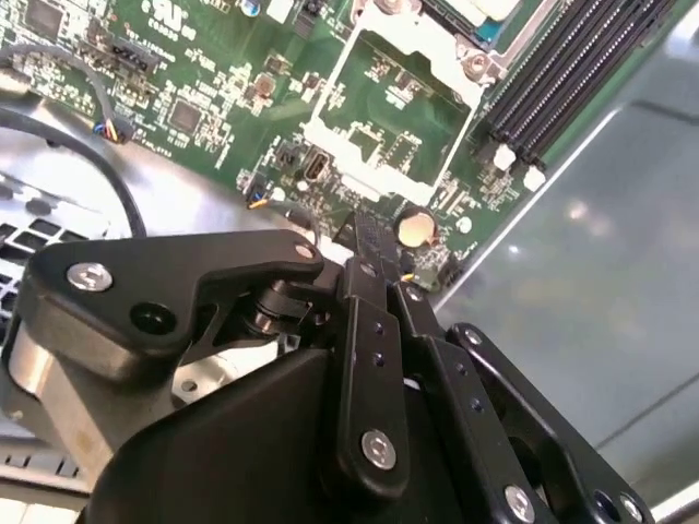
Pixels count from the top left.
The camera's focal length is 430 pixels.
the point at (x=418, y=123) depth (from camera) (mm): 200
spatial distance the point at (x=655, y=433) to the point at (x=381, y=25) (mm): 170
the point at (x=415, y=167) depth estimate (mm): 212
